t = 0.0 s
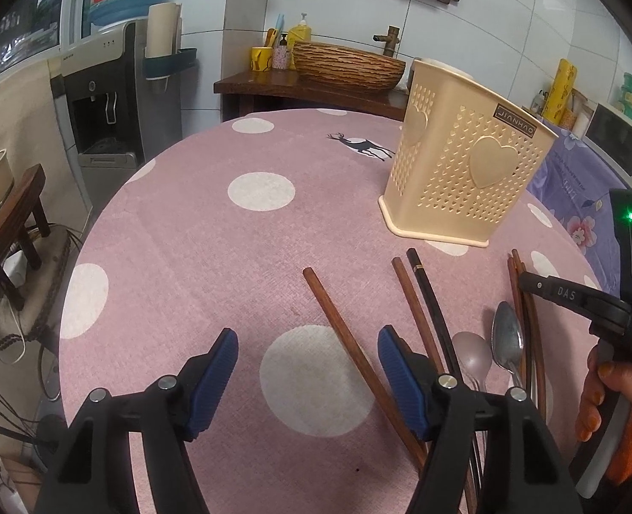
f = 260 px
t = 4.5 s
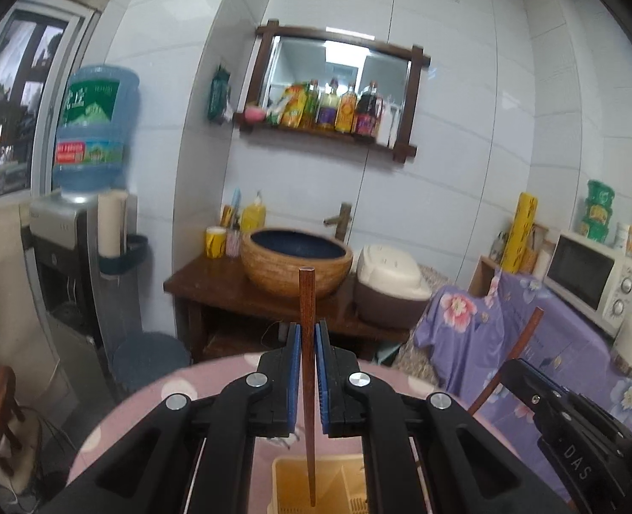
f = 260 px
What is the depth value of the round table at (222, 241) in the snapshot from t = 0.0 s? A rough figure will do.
8 inches.
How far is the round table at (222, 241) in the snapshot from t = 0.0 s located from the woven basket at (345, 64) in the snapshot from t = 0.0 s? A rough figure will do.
27 inches.
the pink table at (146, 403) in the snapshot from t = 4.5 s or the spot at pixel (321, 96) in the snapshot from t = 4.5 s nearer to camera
The pink table at (146, 403) in the snapshot from t = 4.5 s.
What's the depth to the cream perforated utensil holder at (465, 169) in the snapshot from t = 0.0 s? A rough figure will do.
7 inches.
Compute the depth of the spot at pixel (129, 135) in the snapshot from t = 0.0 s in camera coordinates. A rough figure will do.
22 inches.
